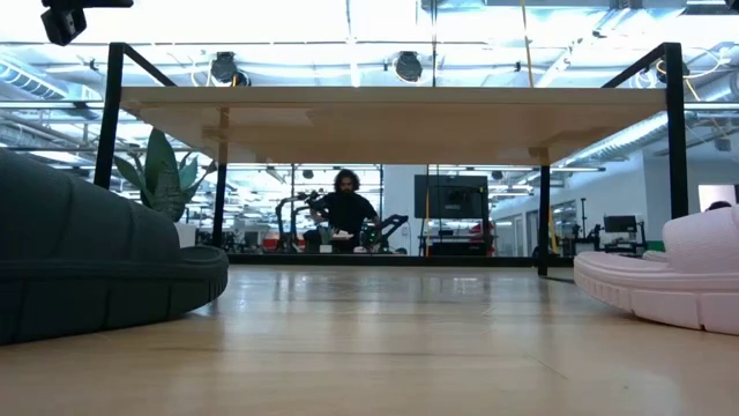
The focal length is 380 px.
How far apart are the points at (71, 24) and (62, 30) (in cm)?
2.6
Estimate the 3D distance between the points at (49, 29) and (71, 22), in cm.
2.9
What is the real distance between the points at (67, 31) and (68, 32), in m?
0.002
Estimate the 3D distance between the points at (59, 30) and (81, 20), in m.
0.054
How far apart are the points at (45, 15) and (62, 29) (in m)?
0.020
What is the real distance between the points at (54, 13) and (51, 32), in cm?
2.4
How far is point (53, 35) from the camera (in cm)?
46.4
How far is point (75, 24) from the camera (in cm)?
48.7
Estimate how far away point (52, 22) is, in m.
0.450
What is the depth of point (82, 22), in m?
0.499
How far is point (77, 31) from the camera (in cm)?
48.7
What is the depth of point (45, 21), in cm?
45.0
